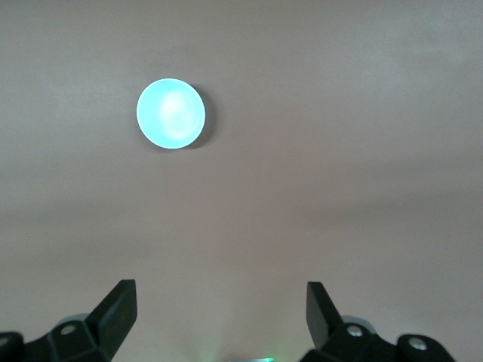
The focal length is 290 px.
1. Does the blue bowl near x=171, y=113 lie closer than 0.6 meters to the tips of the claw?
Yep.
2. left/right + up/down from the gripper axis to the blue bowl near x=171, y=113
Left 0.119 meters / up 0.143 meters.
